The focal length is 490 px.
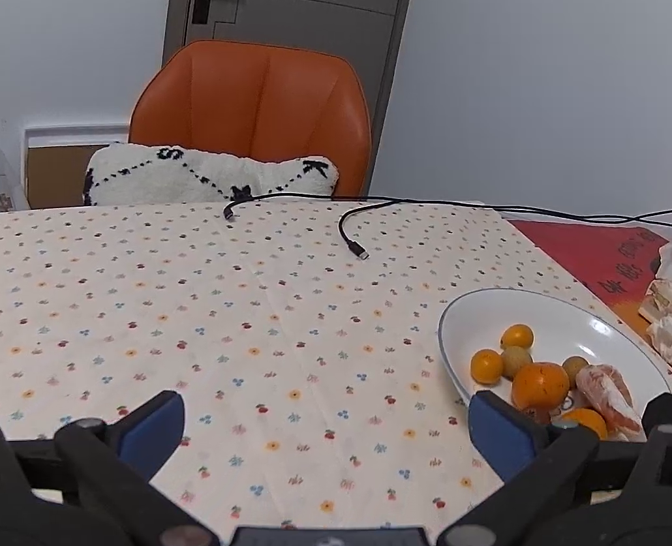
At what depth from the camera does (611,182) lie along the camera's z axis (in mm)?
975

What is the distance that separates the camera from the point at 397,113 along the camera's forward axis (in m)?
1.792

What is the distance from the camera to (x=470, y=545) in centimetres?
5.8

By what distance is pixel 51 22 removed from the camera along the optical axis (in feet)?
4.062

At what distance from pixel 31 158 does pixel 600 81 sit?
5.528 ft

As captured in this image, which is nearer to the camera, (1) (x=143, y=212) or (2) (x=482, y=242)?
(1) (x=143, y=212)

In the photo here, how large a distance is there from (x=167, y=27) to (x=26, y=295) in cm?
139.3

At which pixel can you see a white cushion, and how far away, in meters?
[209,175], 0.844 meters

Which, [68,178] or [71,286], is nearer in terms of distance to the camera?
[71,286]

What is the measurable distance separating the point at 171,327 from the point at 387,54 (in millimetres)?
1696

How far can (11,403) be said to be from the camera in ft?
0.809

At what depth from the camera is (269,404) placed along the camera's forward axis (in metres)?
0.301

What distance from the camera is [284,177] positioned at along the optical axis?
863 millimetres

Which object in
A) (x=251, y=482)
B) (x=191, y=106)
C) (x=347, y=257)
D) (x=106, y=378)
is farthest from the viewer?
(x=191, y=106)

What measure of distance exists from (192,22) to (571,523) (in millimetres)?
1710

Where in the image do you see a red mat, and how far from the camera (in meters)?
(587, 244), 0.684 meters

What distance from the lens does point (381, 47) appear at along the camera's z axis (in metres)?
1.727

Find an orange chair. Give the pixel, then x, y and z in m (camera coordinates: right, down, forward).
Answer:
[252, 113], at (-0.169, -0.322, 0.938)

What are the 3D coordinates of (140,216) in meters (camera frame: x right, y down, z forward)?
(-0.210, -0.061, 0.493)

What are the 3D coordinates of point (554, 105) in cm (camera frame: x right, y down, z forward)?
(56.0, -43.1, 110.5)

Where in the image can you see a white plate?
(582, 313)
